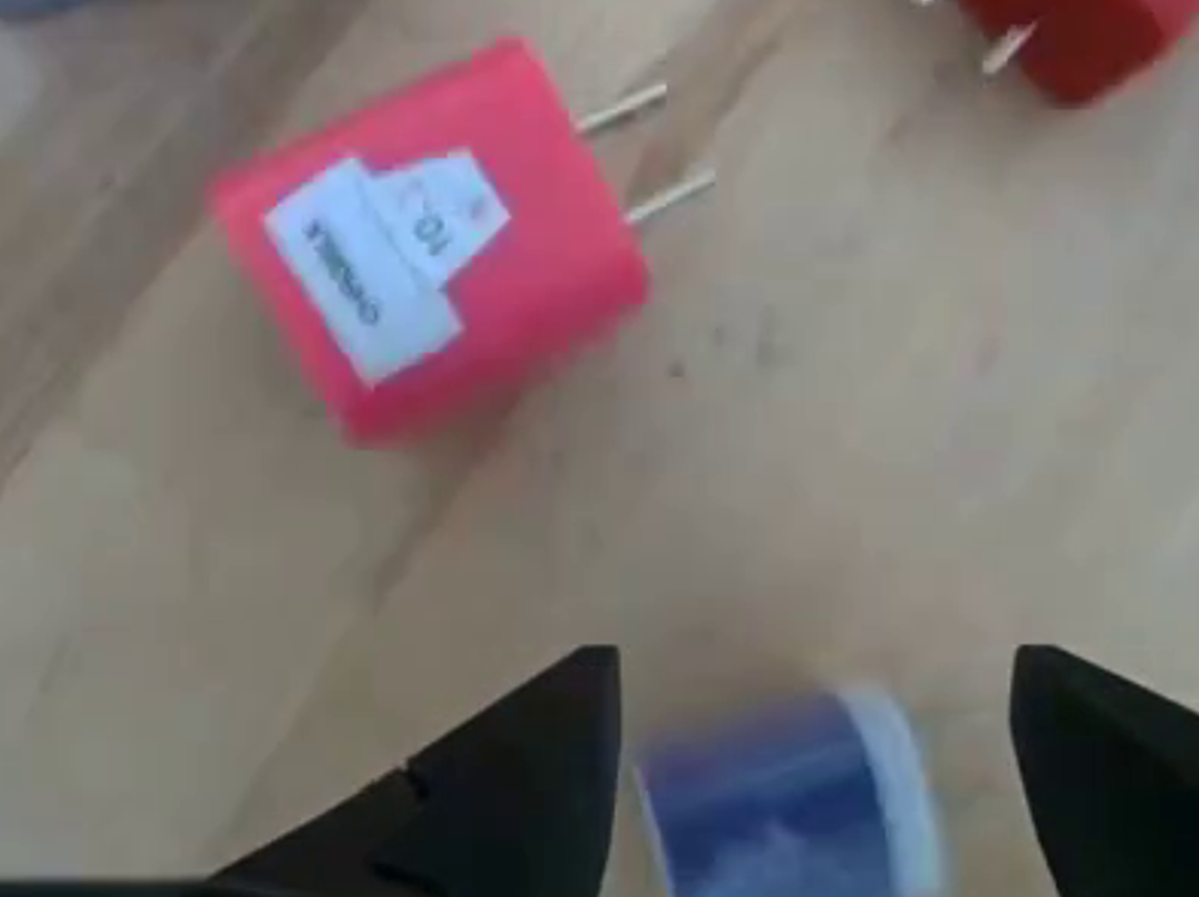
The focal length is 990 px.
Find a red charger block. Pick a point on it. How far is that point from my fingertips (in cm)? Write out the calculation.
Where the fingertips would meet: pixel (815, 684), depth ≈ 10.9 cm
Red charger block: pixel (427, 232), depth ≈ 9.4 cm
Ahead = object depth - fingertip depth = 9.4 - 10.9 = -1.5 cm
Right of the fingertips ≈ -3.8 cm
Down from the fingertips ≈ -4.6 cm
Total distance = √(ahead² + right² + down²) = √((-1.5)² + (-3.8)² + (-4.6)²) = 6.2 cm
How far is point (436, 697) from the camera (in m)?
0.132
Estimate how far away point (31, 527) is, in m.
0.120
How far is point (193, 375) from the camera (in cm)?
12.3
